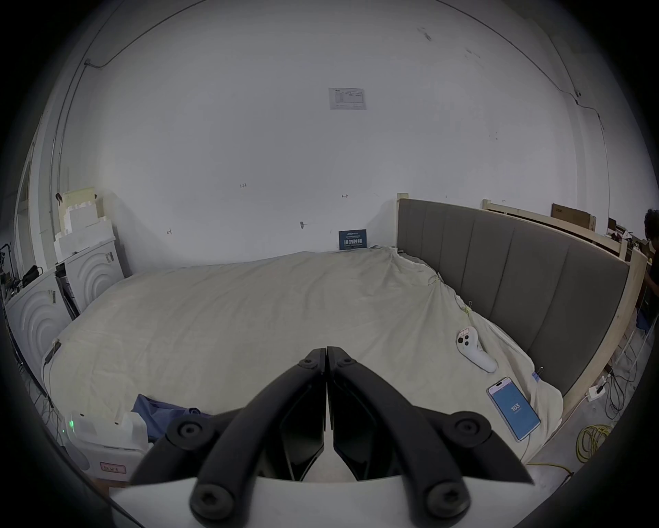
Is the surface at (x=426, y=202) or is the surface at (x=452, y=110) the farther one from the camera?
surface at (x=452, y=110)
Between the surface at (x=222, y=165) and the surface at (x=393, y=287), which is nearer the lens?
surface at (x=393, y=287)
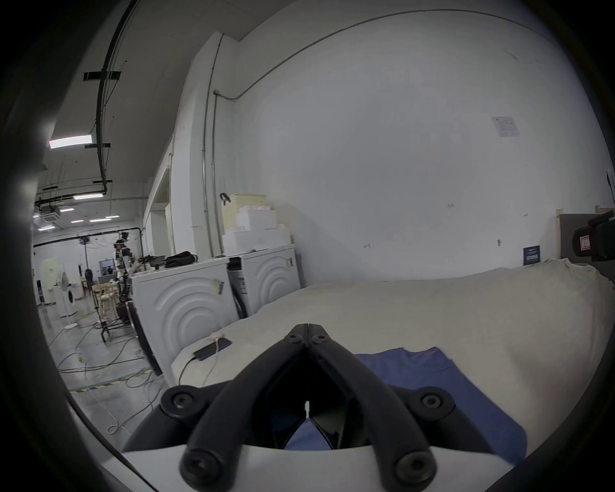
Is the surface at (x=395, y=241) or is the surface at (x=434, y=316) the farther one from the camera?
surface at (x=395, y=241)
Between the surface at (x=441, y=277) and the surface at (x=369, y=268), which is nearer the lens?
surface at (x=441, y=277)
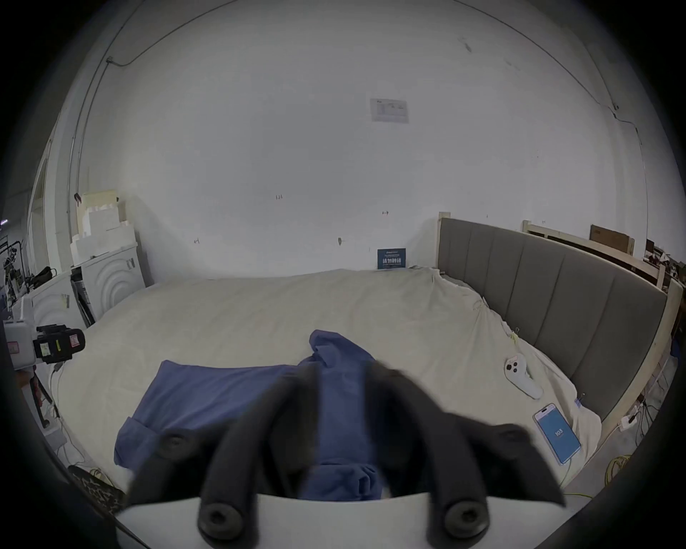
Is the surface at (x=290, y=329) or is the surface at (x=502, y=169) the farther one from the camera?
surface at (x=502, y=169)
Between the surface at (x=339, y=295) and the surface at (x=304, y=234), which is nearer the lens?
surface at (x=339, y=295)
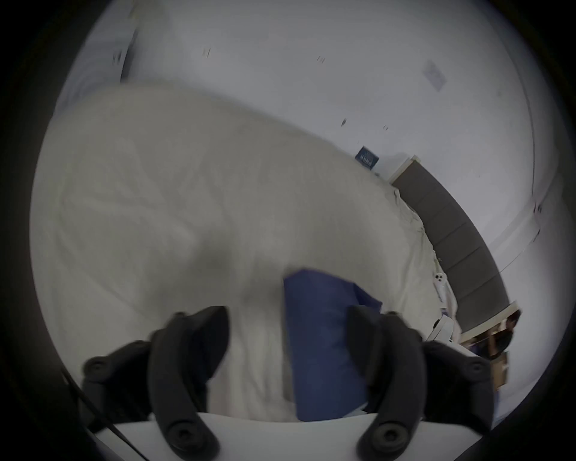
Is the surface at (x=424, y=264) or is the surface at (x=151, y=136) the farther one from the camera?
surface at (x=424, y=264)
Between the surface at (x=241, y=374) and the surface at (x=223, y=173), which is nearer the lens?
surface at (x=241, y=374)
